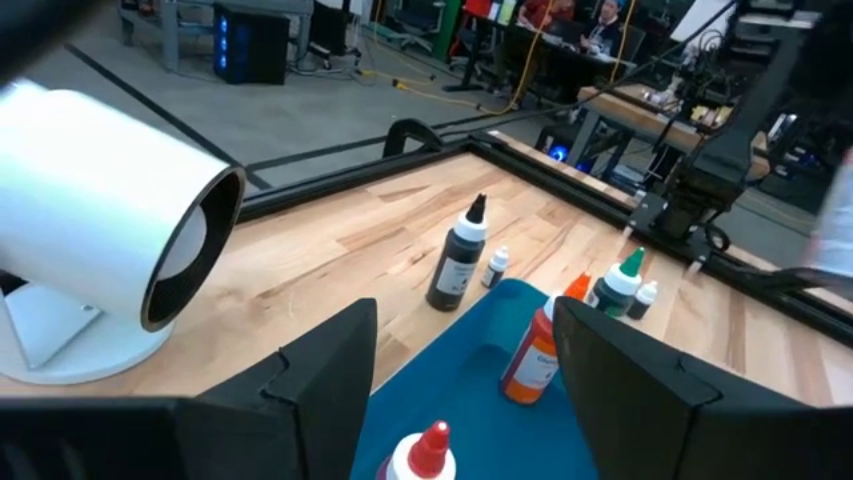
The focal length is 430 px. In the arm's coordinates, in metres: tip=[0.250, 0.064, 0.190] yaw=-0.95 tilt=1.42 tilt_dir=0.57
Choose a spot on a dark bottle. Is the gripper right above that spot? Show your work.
Dark bottle: at (467, 235)
Going straight down, the gripper lands: below the picture
Error right in the picture: about 0.052 m
Error up in the picture: about 0.242 m
Picture right, in the arm's axes = (cos(yaw), sin(yaw)) = (cos(-0.95), sin(-0.95)) = (0.582, -0.813)
Picture up, in the arm's axes = (-sin(yaw), cos(yaw)) = (0.813, 0.582)
Move = error right * picture right + error up * picture up = 0.052 * (0.582, -0.813) + 0.242 * (0.813, 0.582) = (0.227, 0.099) m
New position = tip + move = (0.250, 0.064) + (0.227, 0.099) = (0.477, 0.163) m
Length of the move = sqrt(0.227^2 + 0.099^2) = 0.248 m
Lined up (within 0.02 m)? 0.248 >= 0.02, so no
